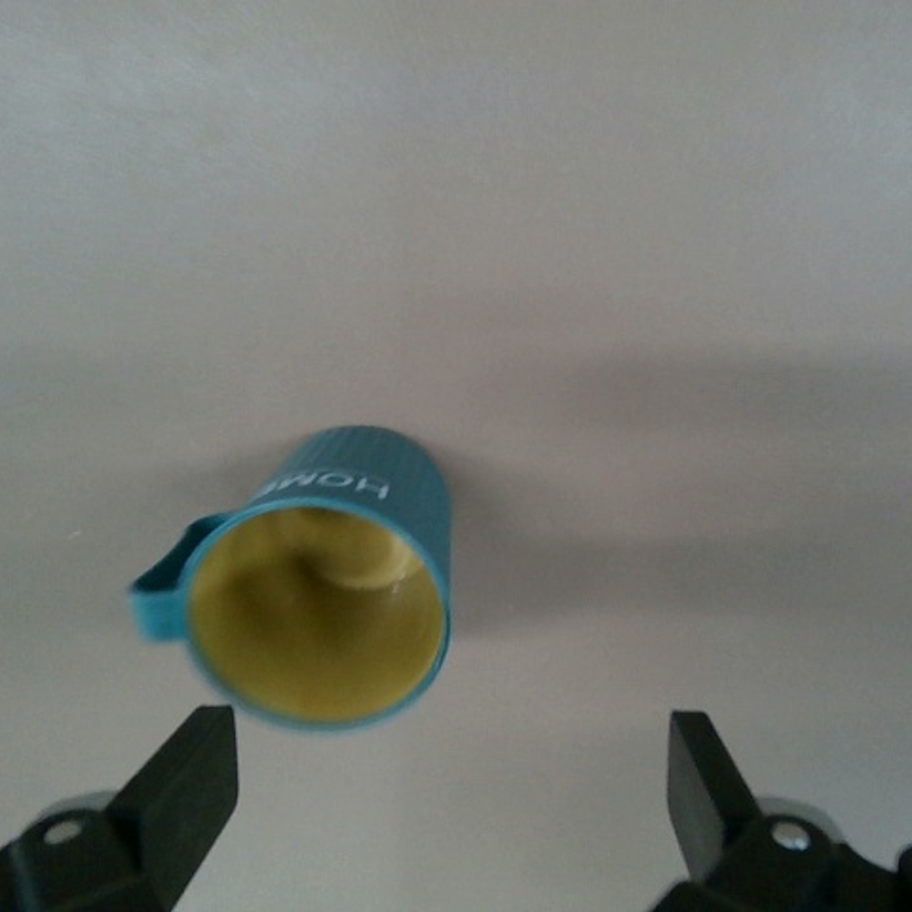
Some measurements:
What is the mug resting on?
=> A plain, light greyish surface
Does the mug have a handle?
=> Yes, it does
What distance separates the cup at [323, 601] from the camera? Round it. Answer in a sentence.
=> The cup at [323, 601] sits about 30 cm away.
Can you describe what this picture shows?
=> A blue mug with a yellow inside and the word HOME on its side sits on a plain greyish surface, with two black gripper fingers at the bottom of the view.
